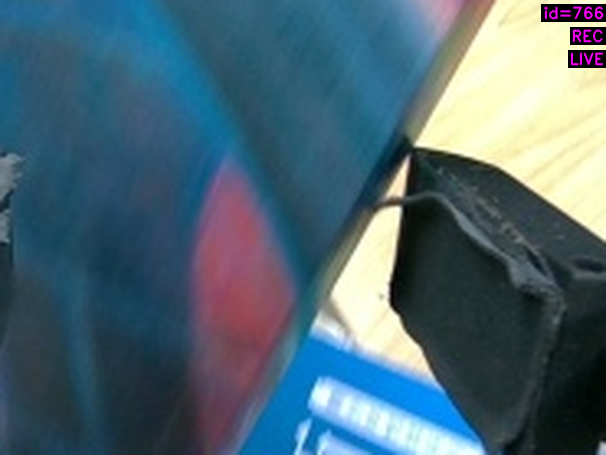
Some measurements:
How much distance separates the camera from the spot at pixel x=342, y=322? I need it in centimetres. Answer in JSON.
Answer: {"estimate_cm": 27.0}
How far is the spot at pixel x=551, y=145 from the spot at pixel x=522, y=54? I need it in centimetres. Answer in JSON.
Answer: {"estimate_cm": 6.6}
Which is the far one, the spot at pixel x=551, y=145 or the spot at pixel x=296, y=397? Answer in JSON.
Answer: {"estimate": "spot at pixel x=551, y=145"}
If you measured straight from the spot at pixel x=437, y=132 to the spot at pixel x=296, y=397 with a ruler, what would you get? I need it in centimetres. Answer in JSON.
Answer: {"estimate_cm": 16.8}
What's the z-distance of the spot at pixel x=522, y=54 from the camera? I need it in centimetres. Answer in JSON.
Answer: {"estimate_cm": 37.4}
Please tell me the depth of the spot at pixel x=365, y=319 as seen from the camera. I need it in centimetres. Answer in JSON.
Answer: {"estimate_cm": 27.1}
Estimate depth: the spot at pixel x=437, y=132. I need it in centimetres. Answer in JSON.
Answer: {"estimate_cm": 33.8}
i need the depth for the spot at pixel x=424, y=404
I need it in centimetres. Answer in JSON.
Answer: {"estimate_cm": 21.2}
